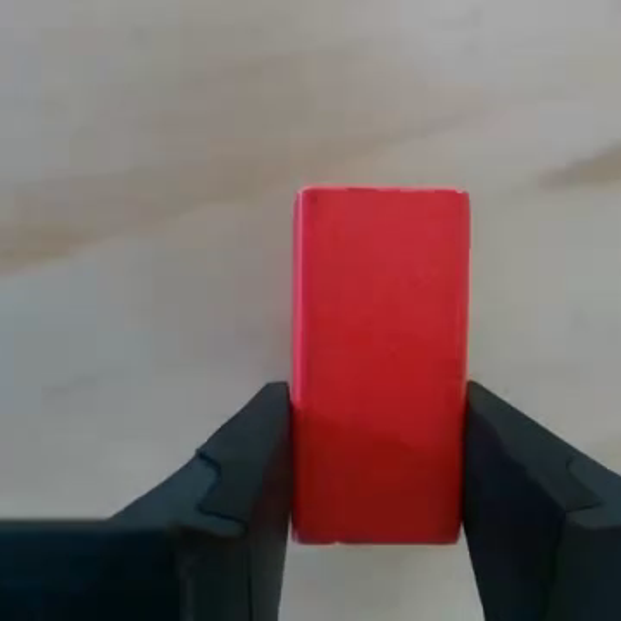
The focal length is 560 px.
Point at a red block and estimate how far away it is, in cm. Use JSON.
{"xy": [380, 328], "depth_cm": 9.3}
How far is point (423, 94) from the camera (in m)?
0.107
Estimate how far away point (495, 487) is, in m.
0.077
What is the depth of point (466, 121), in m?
0.110
